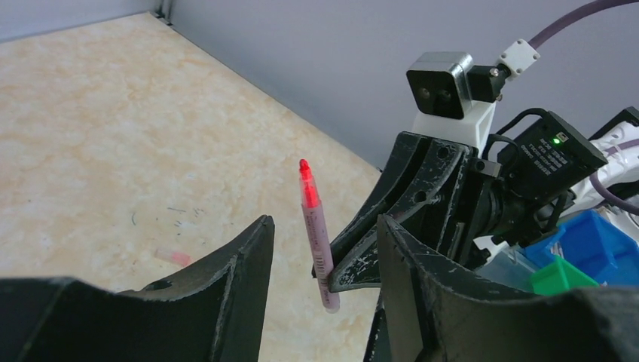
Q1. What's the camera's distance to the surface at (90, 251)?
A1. About 14.7 in

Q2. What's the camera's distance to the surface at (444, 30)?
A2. About 24.2 in

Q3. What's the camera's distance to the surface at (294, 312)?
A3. About 17.5 in

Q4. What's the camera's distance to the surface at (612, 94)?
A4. About 22.5 in

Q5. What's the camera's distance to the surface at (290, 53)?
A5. About 29.3 in

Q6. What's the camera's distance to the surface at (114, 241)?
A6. About 15.4 in

